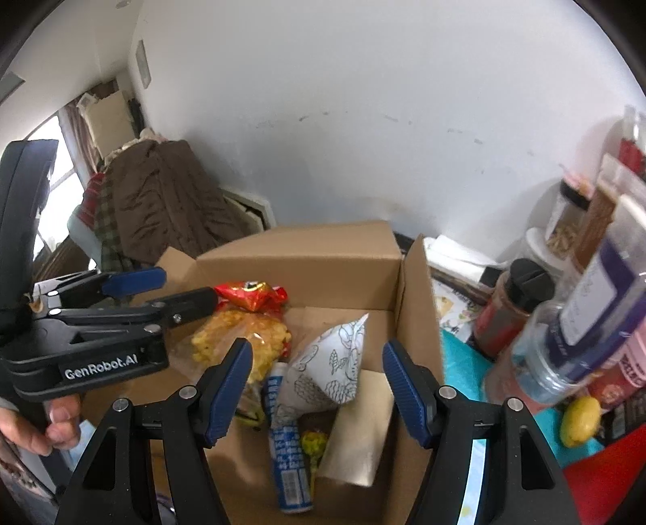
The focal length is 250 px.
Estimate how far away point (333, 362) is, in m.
0.166
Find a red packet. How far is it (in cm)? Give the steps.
Location: (250, 294)
Edges: (248, 311), (252, 281)
Span in the image = √((252 - 248)² + (311 - 281)²) = 30 px
True span ≈ 3.1 cm
Depth = focal length · true span / span in the image = 250 · 3.1 / 30 = 25.8 cm
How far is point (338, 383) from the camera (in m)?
0.158
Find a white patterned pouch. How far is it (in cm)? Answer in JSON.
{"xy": [326, 371], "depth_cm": 16.2}
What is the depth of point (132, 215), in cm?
50.8
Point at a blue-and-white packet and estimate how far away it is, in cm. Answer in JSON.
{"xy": [287, 447], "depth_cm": 17.1}
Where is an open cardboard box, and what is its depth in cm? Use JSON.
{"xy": [298, 259], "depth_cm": 24.7}
